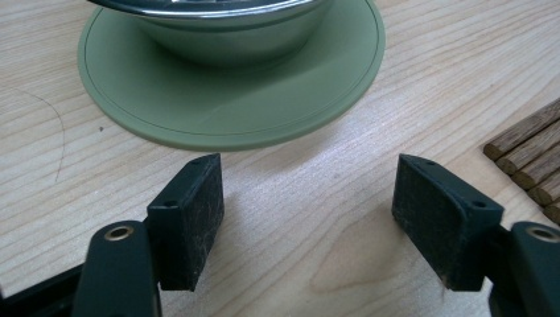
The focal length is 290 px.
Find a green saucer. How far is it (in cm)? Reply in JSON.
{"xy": [194, 107], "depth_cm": 12.6}
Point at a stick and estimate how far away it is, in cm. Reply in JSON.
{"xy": [542, 119], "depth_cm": 12.2}
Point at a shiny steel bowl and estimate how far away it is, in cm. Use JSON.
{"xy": [226, 33], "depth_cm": 10.5}
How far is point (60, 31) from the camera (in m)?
0.159
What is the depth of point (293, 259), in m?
0.098
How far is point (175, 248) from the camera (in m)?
0.065
